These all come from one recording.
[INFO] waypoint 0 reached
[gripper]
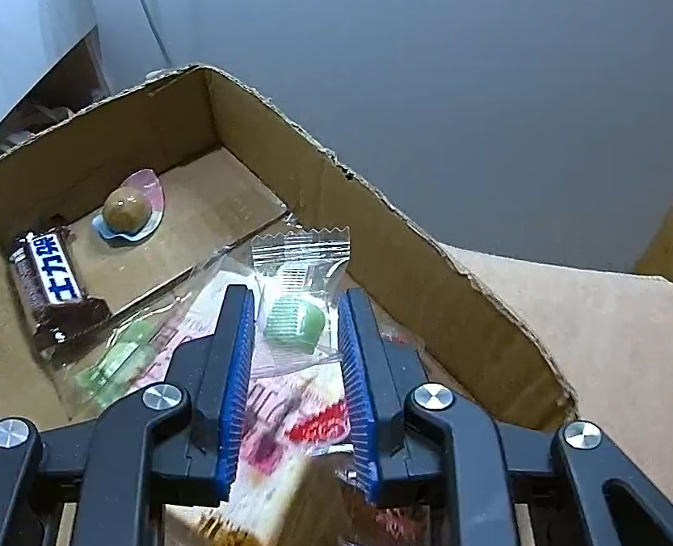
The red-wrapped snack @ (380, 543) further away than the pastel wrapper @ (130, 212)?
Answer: no
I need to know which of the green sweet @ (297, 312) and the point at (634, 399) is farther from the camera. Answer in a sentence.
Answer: Between the point at (634, 399) and the green sweet @ (297, 312), the one that lies farther from the camera is the point at (634, 399).
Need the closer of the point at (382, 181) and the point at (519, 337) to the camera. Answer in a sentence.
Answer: Comparing the point at (382, 181) and the point at (519, 337), the smaller distance from the camera belongs to the point at (519, 337).
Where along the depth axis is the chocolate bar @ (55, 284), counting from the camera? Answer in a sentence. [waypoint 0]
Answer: Along the camera's viewing axis, the chocolate bar @ (55, 284) is 214 mm out.
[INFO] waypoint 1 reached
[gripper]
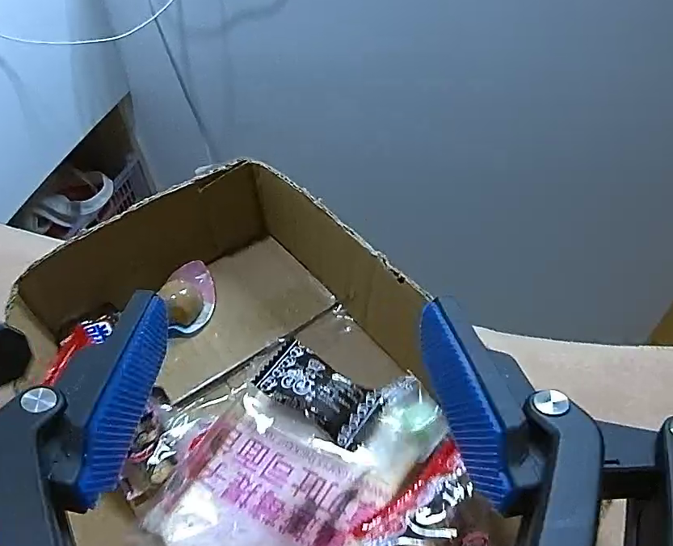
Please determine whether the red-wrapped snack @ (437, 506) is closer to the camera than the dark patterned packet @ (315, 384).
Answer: yes
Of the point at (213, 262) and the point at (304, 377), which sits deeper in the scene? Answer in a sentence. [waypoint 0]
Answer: Of the point at (213, 262) and the point at (304, 377), the one with the larger depth is the point at (213, 262).
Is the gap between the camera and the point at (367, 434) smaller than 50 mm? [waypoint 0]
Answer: no
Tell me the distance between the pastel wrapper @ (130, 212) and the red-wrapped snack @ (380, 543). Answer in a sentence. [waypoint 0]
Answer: The pastel wrapper @ (130, 212) and the red-wrapped snack @ (380, 543) are 202 mm apart.
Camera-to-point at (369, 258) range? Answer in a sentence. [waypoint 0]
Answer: The distance from the camera to the point at (369, 258) is 225 mm.
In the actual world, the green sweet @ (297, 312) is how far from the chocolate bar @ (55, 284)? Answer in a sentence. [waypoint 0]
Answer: A string stretched from the green sweet @ (297, 312) to the chocolate bar @ (55, 284) would measure 158 mm.
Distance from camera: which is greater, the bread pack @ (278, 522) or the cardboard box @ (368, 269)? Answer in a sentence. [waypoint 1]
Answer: Of the pair the bread pack @ (278, 522) and the cardboard box @ (368, 269), the one farther out is the cardboard box.
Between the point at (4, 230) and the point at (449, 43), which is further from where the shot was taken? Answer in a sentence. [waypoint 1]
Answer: Of the point at (449, 43) and the point at (4, 230), the camera is farther from the point at (449, 43).
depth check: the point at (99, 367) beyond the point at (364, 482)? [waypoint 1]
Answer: no
